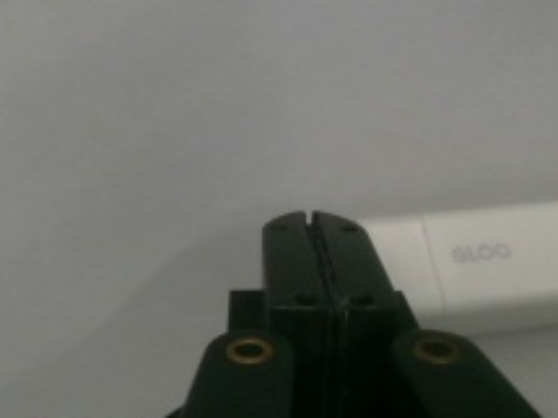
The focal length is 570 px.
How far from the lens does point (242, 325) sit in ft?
0.274

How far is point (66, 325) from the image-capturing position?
104 millimetres

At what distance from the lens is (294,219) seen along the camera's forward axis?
0.098 meters

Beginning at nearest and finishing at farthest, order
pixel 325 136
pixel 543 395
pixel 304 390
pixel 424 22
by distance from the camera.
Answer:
1. pixel 304 390
2. pixel 543 395
3. pixel 325 136
4. pixel 424 22

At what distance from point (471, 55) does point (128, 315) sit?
0.109m

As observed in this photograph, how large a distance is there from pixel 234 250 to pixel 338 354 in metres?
0.045

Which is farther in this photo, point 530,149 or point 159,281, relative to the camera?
point 530,149

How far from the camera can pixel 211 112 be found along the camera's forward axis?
133 mm

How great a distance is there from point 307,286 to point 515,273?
0.039 m

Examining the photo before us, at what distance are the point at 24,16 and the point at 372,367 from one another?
125 mm

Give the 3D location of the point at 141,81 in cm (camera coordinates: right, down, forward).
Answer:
(-3.3, -3.1, 13.6)

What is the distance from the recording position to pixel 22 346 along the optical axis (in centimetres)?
10.2

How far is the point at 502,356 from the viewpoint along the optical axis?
108 mm

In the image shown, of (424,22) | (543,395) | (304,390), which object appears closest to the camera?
(304,390)

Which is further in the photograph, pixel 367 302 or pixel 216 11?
pixel 216 11

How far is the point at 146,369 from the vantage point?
0.102 metres

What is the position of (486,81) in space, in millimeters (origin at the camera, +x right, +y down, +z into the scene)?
(52, -32, 146)

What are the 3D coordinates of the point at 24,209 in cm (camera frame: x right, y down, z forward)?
(-5.4, 0.0, 11.6)

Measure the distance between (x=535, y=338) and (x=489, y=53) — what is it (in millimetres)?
77

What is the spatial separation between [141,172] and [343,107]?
5.1 centimetres

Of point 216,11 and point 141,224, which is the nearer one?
point 141,224

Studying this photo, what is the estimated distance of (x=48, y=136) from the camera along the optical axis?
0.125 m

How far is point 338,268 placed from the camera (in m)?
0.082
